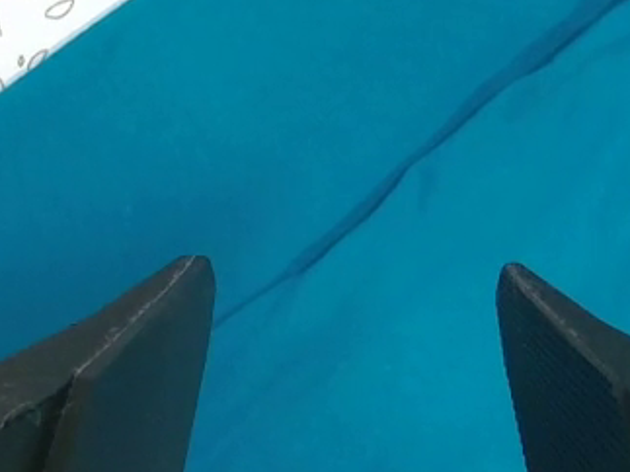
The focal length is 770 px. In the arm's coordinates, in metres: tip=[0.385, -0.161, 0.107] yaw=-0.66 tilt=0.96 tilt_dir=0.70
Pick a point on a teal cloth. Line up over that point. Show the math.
Teal cloth: at (324, 127)
Going straight down, the gripper lands at: (268, 257)
Gap right in the image ≈ 0.017 m
Gap up in the image ≈ 0.040 m
Image right, in the arm's axes = (cos(yaw), sin(yaw)) = (cos(-0.66), sin(-0.66)) = (0.790, -0.613)
Image up, in the arm's axes = (-sin(yaw), cos(yaw)) = (0.613, 0.790)
Move = gap right × image right + gap up × image up = 0.017 × (0.790, -0.613) + 0.040 × (0.613, 0.790) = (0.038, 0.021) m
New position = tip + move = (0.385, -0.161) + (0.038, 0.021) = (0.423, -0.140) m
Distance to move = √(0.038² + 0.021²) = 0.043 m
Lined up already (within 0.02 m)? 0.043 ≥ 0.02, so no
